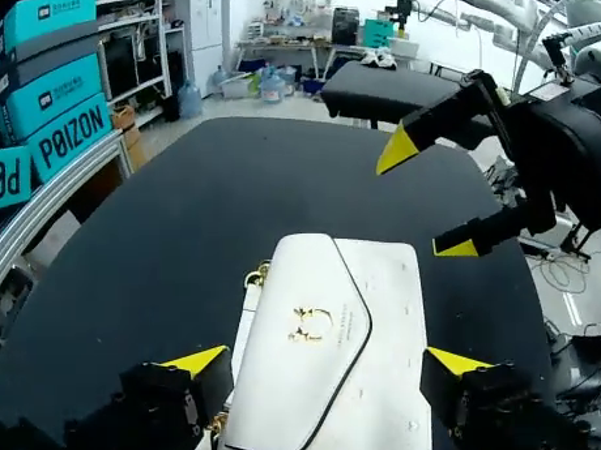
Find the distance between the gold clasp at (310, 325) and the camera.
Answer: 19.1 cm.
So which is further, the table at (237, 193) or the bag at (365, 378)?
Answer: The table.
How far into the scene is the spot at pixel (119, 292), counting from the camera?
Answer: 27.3 cm.
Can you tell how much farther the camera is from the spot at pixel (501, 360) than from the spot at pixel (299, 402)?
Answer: 5.5 cm.
